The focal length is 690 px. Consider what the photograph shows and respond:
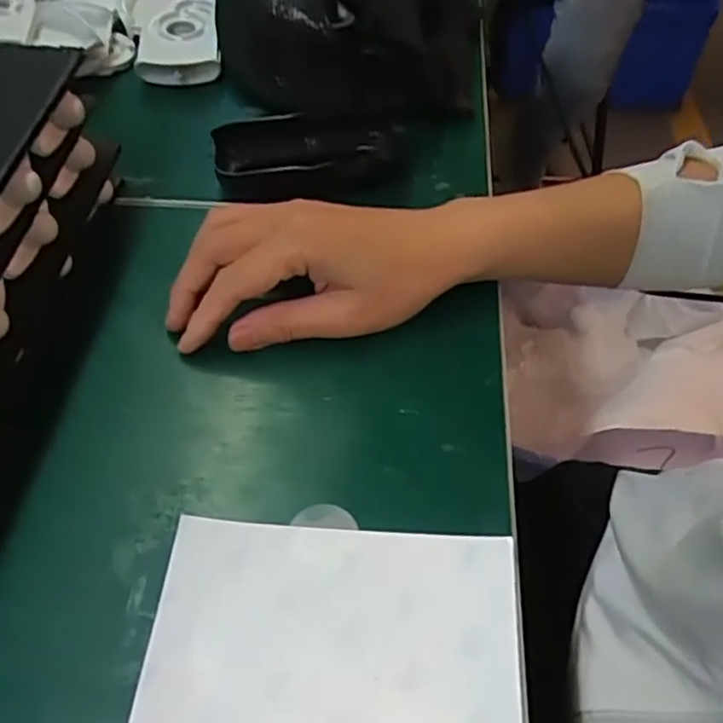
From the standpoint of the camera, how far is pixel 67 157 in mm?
359

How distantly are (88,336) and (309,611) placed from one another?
187 mm

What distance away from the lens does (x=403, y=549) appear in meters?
0.277

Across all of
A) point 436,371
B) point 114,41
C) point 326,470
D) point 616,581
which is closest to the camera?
point 326,470

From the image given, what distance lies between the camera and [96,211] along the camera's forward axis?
404 millimetres

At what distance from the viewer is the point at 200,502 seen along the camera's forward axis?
0.953 ft

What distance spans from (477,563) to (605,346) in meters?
0.956

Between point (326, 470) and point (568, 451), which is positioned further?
point (568, 451)

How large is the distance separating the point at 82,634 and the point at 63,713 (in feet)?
0.088

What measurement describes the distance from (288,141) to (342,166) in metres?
0.050

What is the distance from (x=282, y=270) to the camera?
0.313 m

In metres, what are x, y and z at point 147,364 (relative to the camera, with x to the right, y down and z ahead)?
(-0.106, 0.001, 0.340)

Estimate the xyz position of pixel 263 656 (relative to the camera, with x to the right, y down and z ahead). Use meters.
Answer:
(-0.036, 0.109, 0.252)

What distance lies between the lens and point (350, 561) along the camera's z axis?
27.4 centimetres

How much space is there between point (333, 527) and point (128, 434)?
107 millimetres

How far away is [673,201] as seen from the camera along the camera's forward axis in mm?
355

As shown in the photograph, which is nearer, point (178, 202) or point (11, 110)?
point (11, 110)

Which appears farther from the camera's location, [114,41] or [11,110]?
[114,41]

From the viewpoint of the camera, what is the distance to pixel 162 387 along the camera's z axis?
330 mm

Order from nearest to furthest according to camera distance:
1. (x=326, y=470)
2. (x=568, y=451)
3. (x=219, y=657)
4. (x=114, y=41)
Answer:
1. (x=219, y=657)
2. (x=326, y=470)
3. (x=114, y=41)
4. (x=568, y=451)

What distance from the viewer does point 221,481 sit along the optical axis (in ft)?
0.976

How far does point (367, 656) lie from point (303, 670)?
0.024 metres

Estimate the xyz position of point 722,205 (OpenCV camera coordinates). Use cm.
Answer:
(18.8, -8.1, 35.7)
